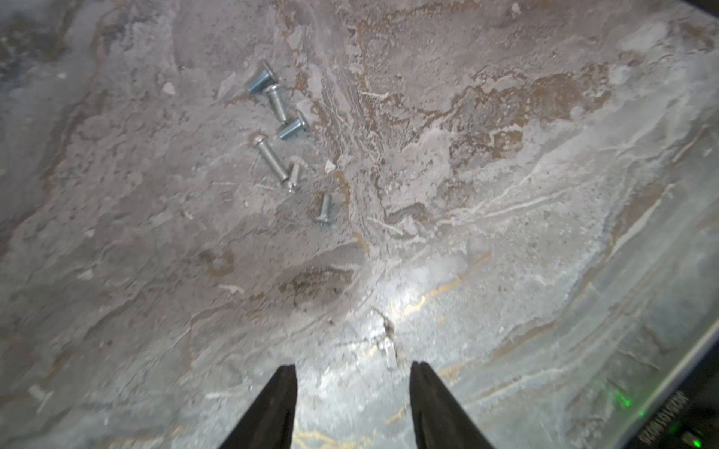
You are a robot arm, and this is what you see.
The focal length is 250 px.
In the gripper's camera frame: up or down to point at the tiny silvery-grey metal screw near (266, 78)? up
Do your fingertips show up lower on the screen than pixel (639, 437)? no
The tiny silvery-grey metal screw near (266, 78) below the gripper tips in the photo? no
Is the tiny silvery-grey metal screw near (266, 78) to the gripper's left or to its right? left
